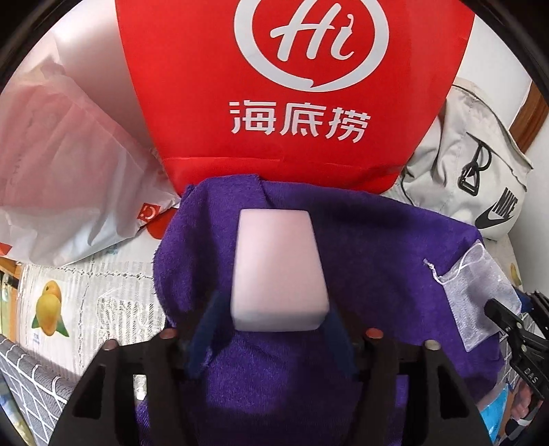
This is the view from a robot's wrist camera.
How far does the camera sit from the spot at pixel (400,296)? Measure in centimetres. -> approx. 16.1 cm
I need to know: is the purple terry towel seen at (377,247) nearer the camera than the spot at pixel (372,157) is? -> no
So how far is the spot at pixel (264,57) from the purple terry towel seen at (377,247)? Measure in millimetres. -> approx. 179 mm
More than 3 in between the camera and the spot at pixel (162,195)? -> yes
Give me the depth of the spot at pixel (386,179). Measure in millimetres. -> approx. 178 mm
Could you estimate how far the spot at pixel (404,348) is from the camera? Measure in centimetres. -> approx. 6.8 cm
